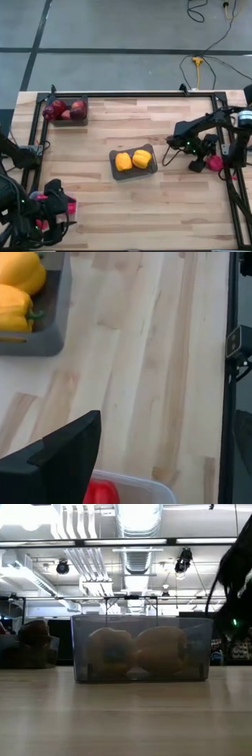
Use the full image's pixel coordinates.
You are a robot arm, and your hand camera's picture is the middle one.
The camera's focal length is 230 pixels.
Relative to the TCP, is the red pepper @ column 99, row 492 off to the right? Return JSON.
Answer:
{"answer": false}
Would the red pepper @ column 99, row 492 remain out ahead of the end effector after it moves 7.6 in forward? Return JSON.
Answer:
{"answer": false}
